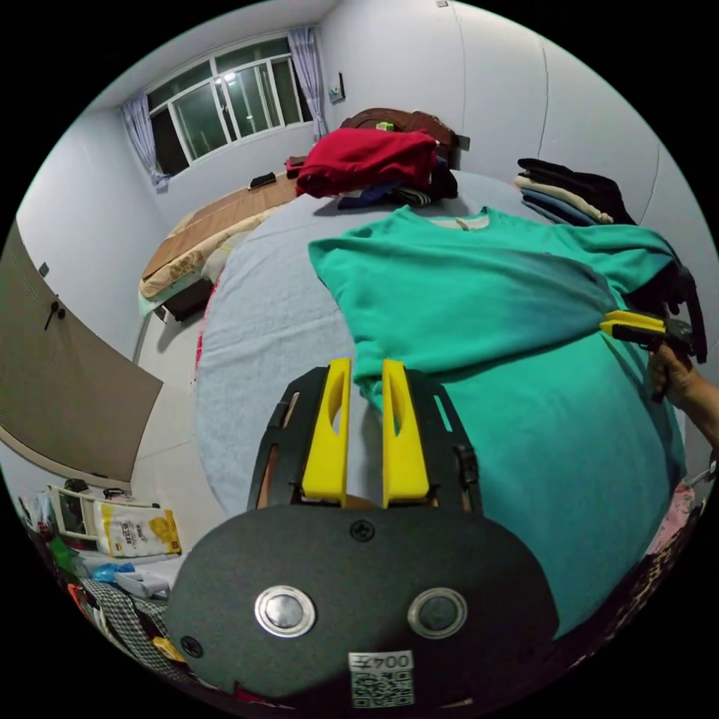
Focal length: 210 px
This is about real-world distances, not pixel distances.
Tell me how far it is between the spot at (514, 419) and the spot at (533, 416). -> 1.2in
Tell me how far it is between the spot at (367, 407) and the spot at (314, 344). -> 4.2in
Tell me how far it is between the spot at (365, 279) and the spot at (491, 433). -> 9.7in
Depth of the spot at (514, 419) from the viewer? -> 7.7in
